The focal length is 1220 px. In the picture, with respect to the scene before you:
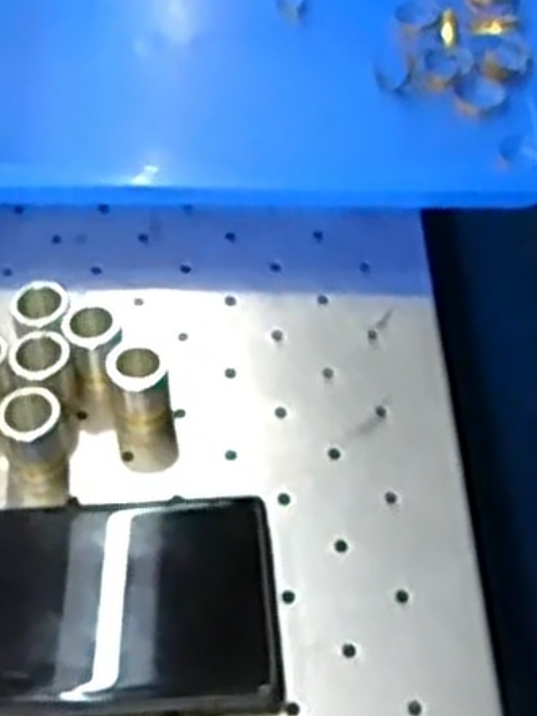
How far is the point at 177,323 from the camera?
1.678 feet

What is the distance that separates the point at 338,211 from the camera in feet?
1.804

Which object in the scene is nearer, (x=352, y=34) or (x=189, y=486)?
(x=189, y=486)

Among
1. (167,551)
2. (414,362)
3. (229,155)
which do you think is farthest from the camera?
(229,155)

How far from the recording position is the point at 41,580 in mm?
423

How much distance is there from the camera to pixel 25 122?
0.624m

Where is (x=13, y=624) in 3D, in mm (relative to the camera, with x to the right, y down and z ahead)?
(-85, 88, 415)

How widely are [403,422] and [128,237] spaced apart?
153 mm

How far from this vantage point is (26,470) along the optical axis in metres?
0.468

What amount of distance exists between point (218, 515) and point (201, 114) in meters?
0.251

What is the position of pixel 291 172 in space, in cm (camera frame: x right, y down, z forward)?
(1.1, -8.8, 57.2)

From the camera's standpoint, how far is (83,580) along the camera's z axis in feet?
1.396

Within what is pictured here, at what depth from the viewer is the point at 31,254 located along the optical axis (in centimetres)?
53.6

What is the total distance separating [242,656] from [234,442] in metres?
0.086

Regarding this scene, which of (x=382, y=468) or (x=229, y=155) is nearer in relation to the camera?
(x=382, y=468)

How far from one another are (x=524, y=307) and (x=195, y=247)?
757 mm

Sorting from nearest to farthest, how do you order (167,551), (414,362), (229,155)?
(167,551) < (414,362) < (229,155)

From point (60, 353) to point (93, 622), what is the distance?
104 mm

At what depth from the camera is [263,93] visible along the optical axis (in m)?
0.615

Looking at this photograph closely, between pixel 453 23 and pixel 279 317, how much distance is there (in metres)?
0.219

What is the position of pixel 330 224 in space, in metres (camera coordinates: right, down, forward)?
(0.028, -0.060, 0.548)

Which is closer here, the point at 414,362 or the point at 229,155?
the point at 414,362

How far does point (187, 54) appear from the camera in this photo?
654 mm
